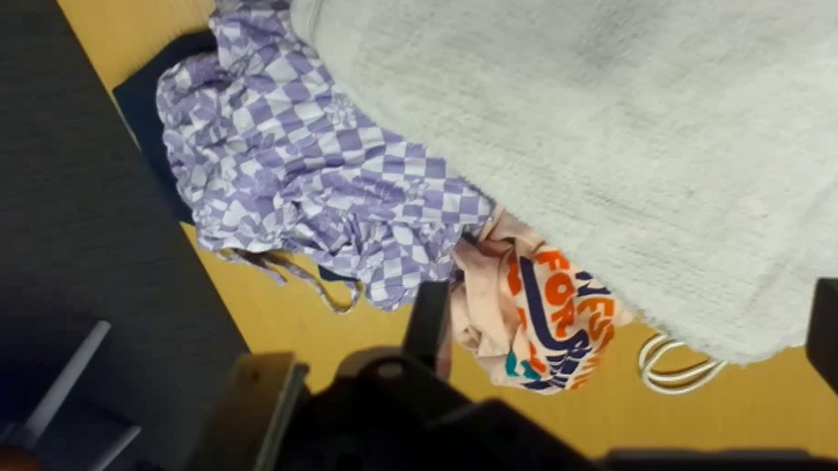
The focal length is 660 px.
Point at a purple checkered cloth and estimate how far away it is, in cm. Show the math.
Position in the image: (303, 179)
Edge pixels: (211, 16), (399, 305)
Apparent size = √((399 - 211)² + (305 - 16)²) = 345 px
Physical size ≈ 24.8 cm
Distance from the camera = focal length × physical size / apparent size = 660 × 24.8 / 345 = 47.4 cm
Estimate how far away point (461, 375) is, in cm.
70.7
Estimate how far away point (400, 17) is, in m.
0.34
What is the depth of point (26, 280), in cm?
159.9
